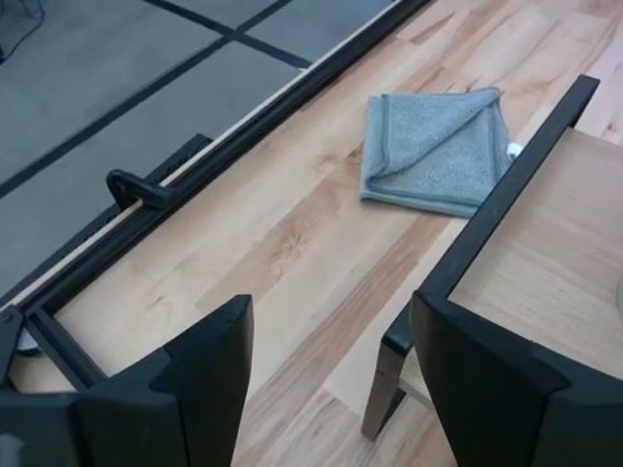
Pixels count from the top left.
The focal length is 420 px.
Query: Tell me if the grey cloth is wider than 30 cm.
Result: No.
